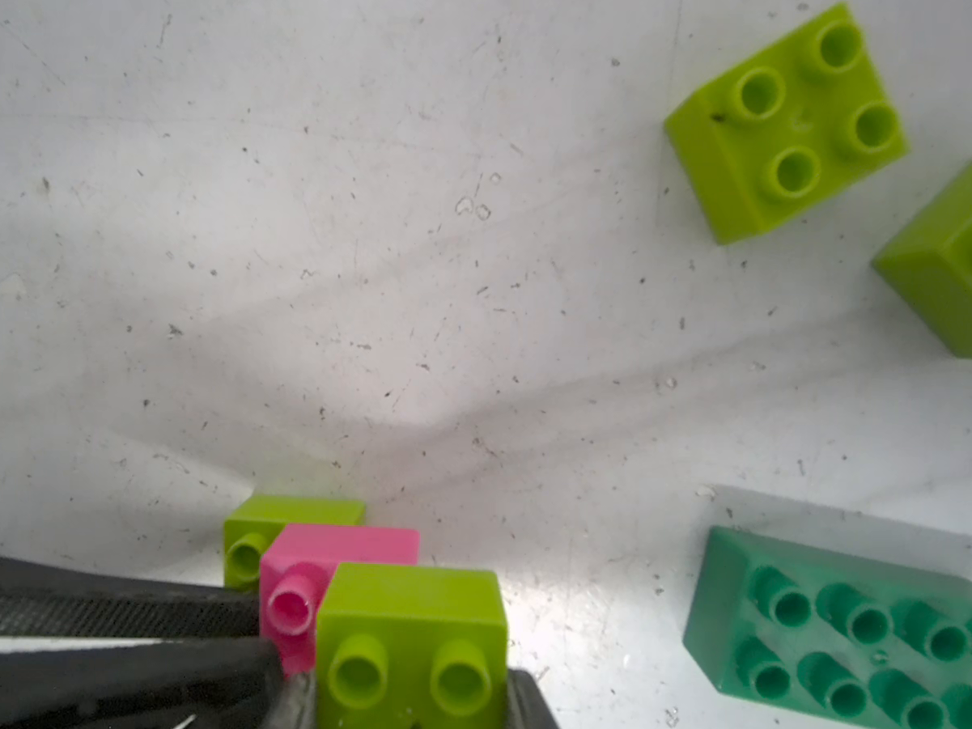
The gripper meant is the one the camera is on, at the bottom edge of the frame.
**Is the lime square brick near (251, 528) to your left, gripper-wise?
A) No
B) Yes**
B

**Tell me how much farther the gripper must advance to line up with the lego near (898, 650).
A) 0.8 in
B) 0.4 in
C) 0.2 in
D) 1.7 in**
A

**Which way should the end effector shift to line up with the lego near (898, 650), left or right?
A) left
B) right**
B

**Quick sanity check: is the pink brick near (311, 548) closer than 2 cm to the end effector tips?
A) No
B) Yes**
A

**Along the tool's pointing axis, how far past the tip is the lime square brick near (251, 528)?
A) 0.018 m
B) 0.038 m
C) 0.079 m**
B

